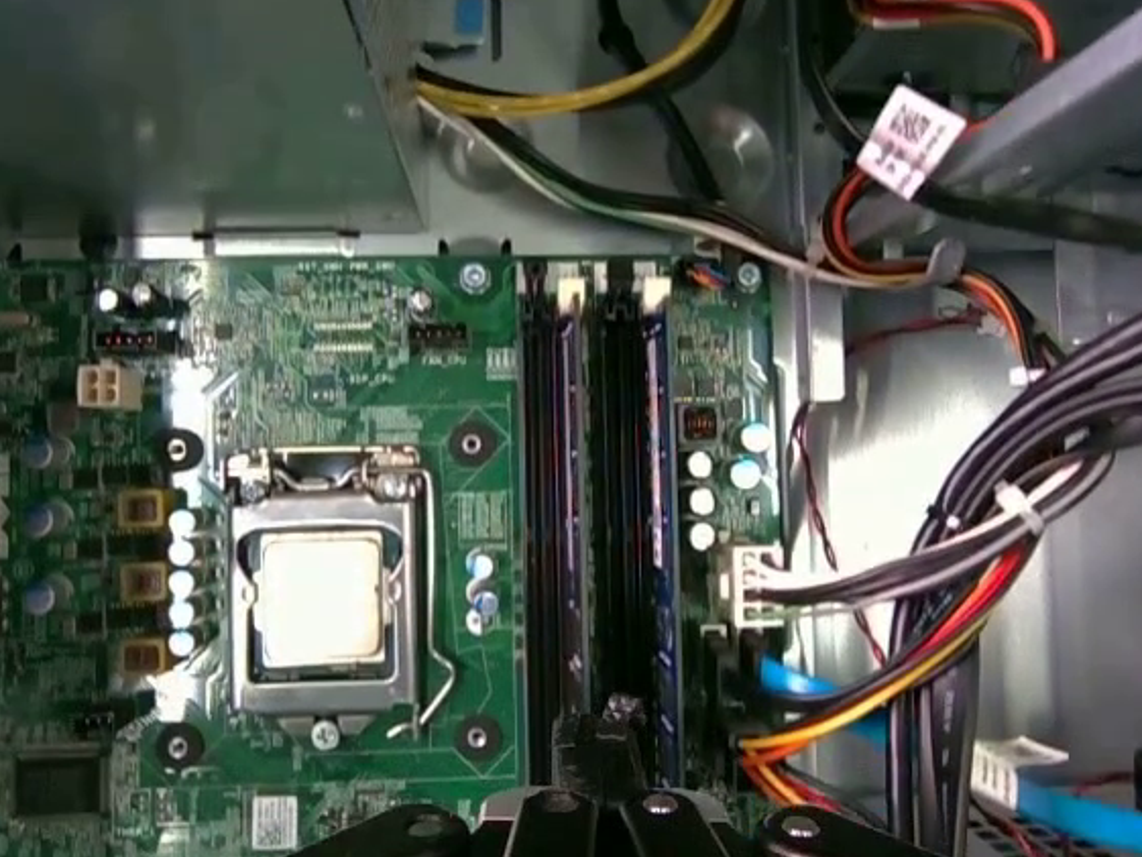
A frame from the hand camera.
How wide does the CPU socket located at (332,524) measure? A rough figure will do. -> 5cm
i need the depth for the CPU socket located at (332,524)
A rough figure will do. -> 20cm
